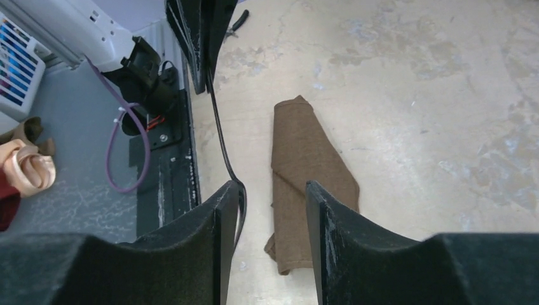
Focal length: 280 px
Input: How far does the brown napkin seen at (306, 158) sit from the gripper fingertips in meters?
Output: Approx. 0.259 m.
